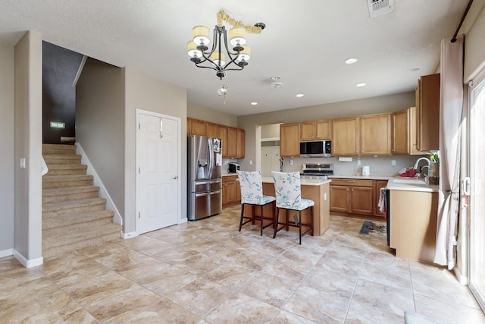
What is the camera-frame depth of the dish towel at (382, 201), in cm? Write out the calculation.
Edges: (381, 187), (381, 212)
Actual size across the view ≈ 34.3 cm
Size in pixels = 212 − 187 = 25 px
Focal length ≈ 230 px
Depth = focal length × actual size / size in pixels = 230 × 34.3 / 25 = 315.6 cm
